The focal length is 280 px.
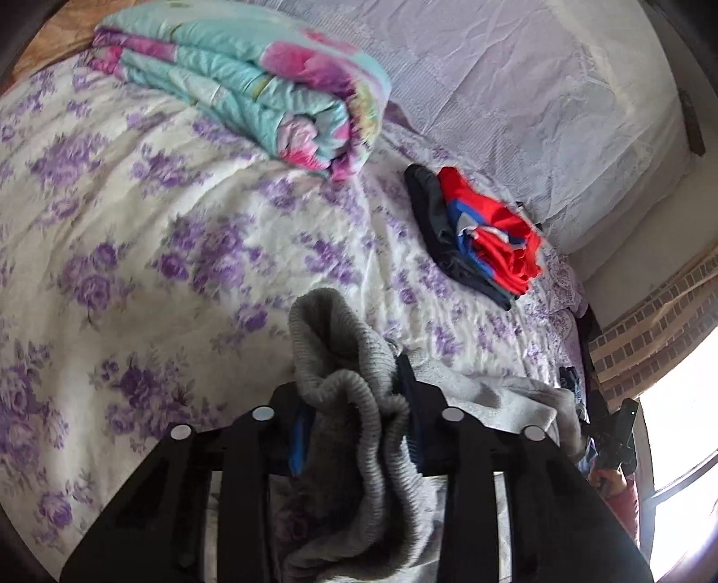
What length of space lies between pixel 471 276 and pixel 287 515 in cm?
38.6

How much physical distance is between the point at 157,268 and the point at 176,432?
10.4cm

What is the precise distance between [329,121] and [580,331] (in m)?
1.07

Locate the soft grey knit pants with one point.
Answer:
(341, 359)

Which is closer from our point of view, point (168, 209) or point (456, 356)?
point (168, 209)

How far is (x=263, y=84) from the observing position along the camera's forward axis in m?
0.21

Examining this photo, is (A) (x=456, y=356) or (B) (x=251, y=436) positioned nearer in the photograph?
(B) (x=251, y=436)

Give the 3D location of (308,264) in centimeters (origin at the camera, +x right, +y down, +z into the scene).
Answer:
(-3.4, -2.1, 19.5)

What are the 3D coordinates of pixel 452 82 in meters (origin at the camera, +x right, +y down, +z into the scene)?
(0.226, -0.504, 0.483)

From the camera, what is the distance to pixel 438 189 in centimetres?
41.0

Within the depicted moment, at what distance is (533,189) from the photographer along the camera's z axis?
0.62 metres

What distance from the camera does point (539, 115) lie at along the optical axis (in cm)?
47.9

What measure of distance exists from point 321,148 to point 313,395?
25.5 cm

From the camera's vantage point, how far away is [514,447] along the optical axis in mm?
61

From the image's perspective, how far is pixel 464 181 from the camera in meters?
0.41

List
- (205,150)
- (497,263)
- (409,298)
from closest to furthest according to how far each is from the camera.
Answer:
(205,150) → (409,298) → (497,263)

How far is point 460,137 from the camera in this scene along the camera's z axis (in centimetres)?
58.5

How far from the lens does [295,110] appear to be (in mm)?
224
